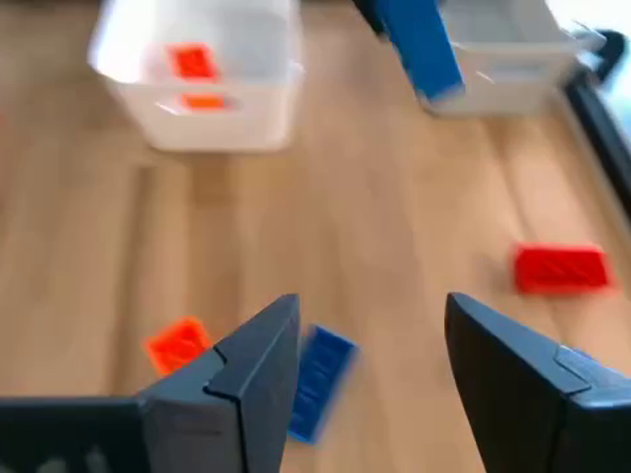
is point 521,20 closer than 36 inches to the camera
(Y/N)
Y

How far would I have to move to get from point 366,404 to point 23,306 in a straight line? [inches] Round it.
Around 9 inches, point to point.

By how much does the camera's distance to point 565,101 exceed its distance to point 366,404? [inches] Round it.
Roughly 5 inches farther from the camera.

